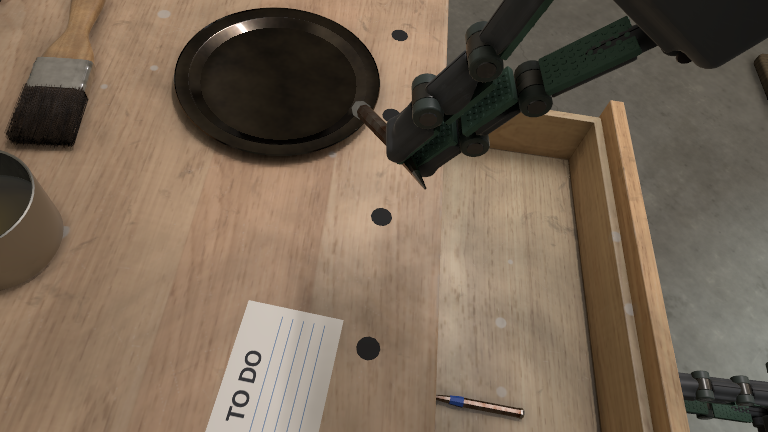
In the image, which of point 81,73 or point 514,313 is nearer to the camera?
point 81,73

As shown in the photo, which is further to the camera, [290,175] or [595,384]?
[595,384]

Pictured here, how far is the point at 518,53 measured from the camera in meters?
1.958

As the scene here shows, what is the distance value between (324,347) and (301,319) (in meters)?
0.029

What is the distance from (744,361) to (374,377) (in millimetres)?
1420

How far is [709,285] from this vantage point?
155.0 cm

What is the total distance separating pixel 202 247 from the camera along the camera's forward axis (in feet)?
1.483

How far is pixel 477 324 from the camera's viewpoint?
0.620m

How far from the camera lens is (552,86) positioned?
10.34 inches

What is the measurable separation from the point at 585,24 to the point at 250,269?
2015mm

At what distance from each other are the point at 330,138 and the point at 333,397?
0.233 m

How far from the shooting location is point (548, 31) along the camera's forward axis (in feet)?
6.703

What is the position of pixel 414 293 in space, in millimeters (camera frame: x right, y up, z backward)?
(25, -64, -455)

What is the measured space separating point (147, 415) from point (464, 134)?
0.946ft

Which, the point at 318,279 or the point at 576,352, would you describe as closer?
the point at 318,279

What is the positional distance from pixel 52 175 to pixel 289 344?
253 mm

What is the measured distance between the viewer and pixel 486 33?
0.248 m

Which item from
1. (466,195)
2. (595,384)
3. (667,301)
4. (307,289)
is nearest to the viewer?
(307,289)

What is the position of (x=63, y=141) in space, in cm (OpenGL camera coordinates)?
(-27.9, 6.5, -48.1)

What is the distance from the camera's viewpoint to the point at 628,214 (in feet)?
1.974

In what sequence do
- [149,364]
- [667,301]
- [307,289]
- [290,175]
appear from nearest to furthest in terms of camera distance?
[149,364]
[307,289]
[290,175]
[667,301]

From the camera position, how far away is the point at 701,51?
0.222 m

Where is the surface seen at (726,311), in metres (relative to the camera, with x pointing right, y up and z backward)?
(0.938, -0.262, -1.513)
